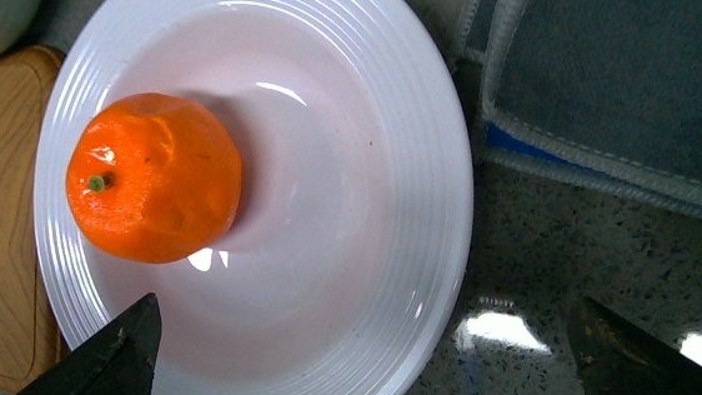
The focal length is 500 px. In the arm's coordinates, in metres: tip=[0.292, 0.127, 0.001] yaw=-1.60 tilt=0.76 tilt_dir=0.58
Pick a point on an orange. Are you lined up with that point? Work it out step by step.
Orange: pixel (154, 180)
Spot straight below the gripper: (437, 279)
Offset right in the picture ~ -0.100 m
Offset up in the picture ~ 0.032 m
Picture right, in the arm's axes = (cos(yaw), sin(yaw)) = (cos(-1.60), sin(-1.60)) = (-0.029, -1.000)
Picture up, in the arm's axes = (-sin(yaw), cos(yaw)) = (1.000, -0.029)
Move = offset right * picture right + offset up * picture up = -0.100 * (-0.029, -1.000) + 0.032 * (1.000, -0.029) = (0.035, 0.099) m
Goal = tip + move = (0.292, 0.127) + (0.035, 0.099) = (0.327, 0.226) m
Length of the move = sqrt(0.035**2 + 0.099**2) = 0.105 m
Lined up (within 0.02 m)? 0.105 >= 0.02, so no
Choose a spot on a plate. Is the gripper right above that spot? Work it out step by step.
Plate: pixel (412, 139)
Spot straight below the gripper: (437, 279)
Offset right in the picture ~ -0.009 m
Offset up in the picture ~ 0.047 m
Picture right, in the arm's axes = (cos(yaw), sin(yaw)) = (cos(-1.60), sin(-1.60)) = (-0.029, -1.000)
Picture up, in the arm's axes = (-sin(yaw), cos(yaw)) = (1.000, -0.029)
Move = offset right * picture right + offset up * picture up = -0.009 * (-0.029, -1.000) + 0.047 * (1.000, -0.029) = (0.047, 0.008) m
Goal = tip + move = (0.292, 0.127) + (0.047, 0.008) = (0.339, 0.135) m
Length of the move = sqrt(0.047**2 + 0.008**2) = 0.048 m
Lined up (within 0.02 m)? 0.048 >= 0.02, so no
